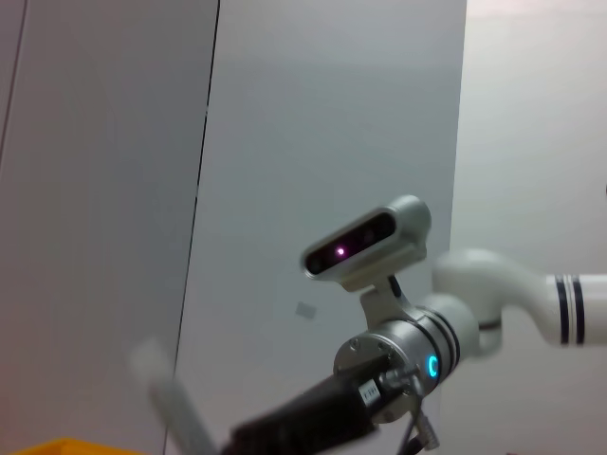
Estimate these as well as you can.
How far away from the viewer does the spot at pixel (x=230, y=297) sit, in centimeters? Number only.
89.9
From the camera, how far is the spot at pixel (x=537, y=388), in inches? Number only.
94.0
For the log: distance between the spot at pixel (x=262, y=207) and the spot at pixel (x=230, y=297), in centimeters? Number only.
14.9
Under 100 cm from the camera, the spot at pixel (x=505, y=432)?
no
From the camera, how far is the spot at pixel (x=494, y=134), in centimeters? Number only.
228.1
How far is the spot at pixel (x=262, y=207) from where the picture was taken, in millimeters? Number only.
908
